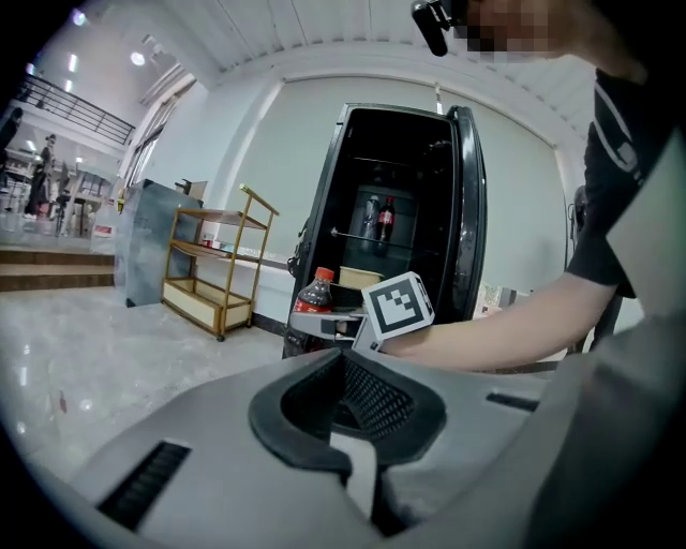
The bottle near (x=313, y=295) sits 26 centimetres from the camera.
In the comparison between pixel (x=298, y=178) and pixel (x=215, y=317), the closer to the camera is pixel (x=215, y=317).
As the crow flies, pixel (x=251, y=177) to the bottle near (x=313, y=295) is 153 centimetres.
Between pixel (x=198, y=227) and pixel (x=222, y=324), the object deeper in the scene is pixel (x=198, y=227).
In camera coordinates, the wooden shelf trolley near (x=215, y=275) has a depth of 107 centimetres.
